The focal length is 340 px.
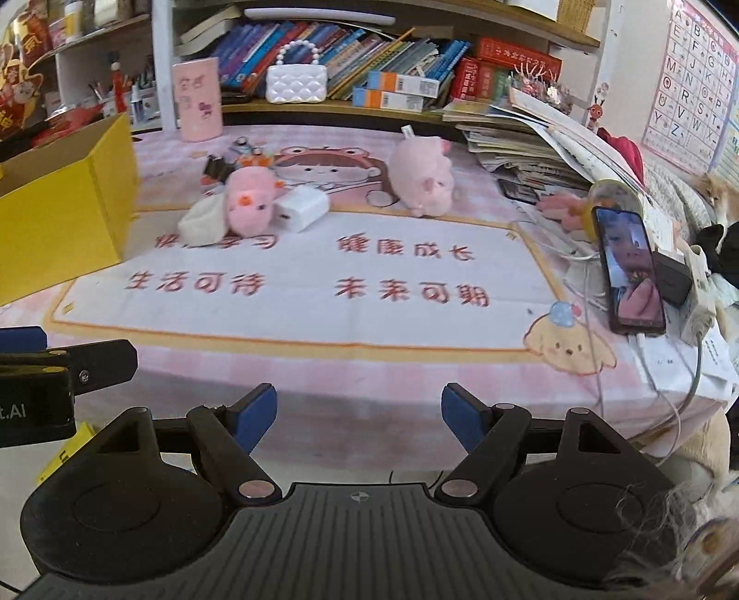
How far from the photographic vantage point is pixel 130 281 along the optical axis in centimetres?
27.5

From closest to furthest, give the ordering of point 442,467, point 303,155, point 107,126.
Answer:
point 442,467, point 107,126, point 303,155

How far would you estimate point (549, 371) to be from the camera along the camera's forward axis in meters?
0.24

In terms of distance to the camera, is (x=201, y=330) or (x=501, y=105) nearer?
(x=201, y=330)

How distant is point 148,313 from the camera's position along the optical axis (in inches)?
9.86

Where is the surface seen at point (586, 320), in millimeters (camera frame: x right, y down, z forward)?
(227, 13, 288)

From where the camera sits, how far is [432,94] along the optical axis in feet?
1.99

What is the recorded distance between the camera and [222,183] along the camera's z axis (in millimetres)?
380

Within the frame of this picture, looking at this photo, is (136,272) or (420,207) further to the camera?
(420,207)

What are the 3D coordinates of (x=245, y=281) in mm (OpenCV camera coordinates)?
(-97, -22, 286)

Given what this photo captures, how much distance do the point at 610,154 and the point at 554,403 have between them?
0.53 meters

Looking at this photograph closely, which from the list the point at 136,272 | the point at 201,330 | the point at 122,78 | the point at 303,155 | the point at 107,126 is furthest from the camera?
the point at 122,78

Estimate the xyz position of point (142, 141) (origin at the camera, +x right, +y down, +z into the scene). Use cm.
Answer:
(-46.3, -35.8, 57.4)

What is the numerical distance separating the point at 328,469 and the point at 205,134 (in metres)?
0.61

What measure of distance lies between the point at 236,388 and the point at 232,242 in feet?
0.55

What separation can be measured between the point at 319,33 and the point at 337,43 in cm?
4.7

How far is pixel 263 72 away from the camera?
23.78 inches

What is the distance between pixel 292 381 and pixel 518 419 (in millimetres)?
165

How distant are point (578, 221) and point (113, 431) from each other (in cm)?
49.6

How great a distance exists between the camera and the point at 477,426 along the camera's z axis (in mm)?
95

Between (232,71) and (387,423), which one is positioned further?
(232,71)

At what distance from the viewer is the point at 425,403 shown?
21.9 cm

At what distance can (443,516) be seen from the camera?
0.05 meters
